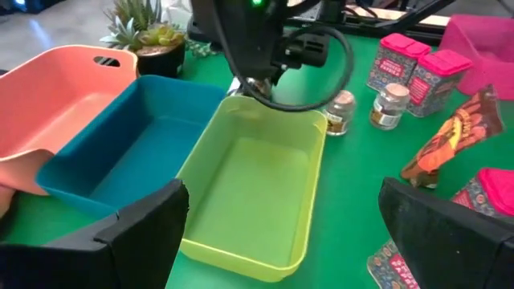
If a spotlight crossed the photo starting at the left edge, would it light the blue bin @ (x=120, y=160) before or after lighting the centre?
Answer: before
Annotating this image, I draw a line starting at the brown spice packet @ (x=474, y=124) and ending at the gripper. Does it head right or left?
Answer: left
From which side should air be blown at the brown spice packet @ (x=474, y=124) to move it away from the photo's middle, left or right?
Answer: left
